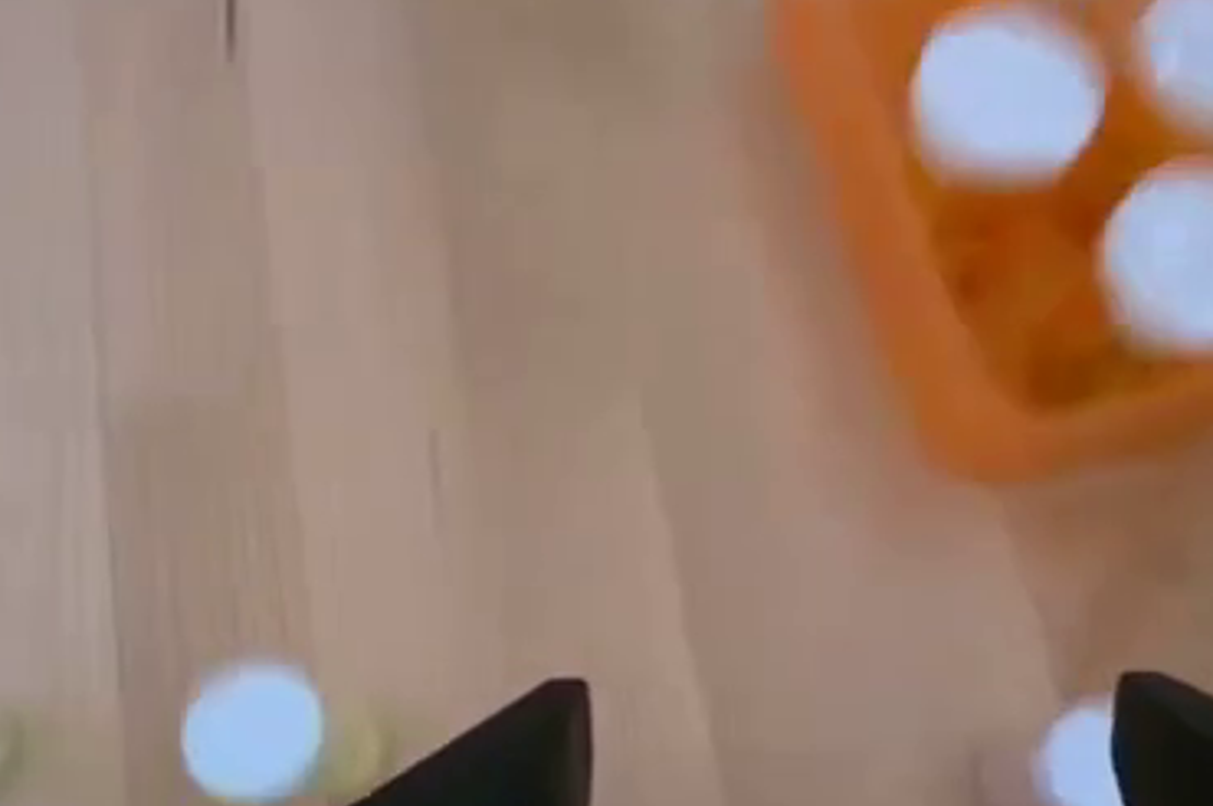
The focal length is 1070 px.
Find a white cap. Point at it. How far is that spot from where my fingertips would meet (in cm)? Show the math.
Where the fingertips would meet: pixel (864, 727), depth ≈ 10.9 cm
White cap: pixel (1008, 93), depth ≈ 26.3 cm
Forward = object depth − fingertip depth = 26.3 − 10.9 = 15.4 cm
Right of the fingertips ≈ 5.1 cm
Down from the fingertips ≈ -13.1 cm
Distance = √(forward² + right² + down²) = √(15.4² + 5.1² + (-13.1)²) = 20.9 cm
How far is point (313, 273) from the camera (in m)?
0.301
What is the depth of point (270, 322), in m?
0.295
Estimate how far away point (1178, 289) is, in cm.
25.1
